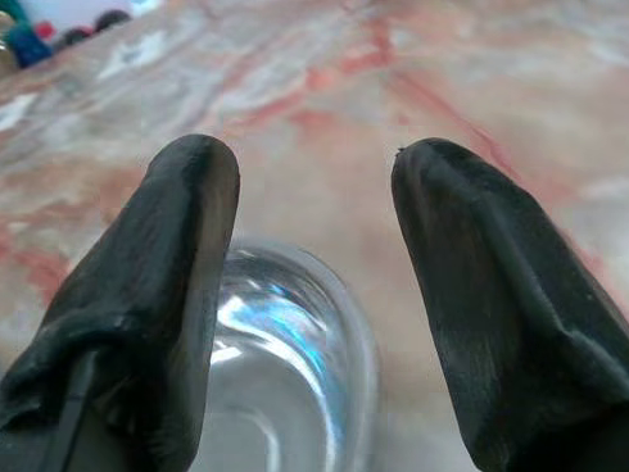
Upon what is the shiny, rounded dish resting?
The shiny dish is resting on a marbled surface.

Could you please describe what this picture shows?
Two black gripper fingers are held apart over a marbled surface with reddish veins, with a shiny, rounded metallic dish partly visible below and some blurry colored objects in the upper left corner.

Let me know the depth of point (605, 219). Use cm.
20.4 cm

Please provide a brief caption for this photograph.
Open gripper above a marbled surface

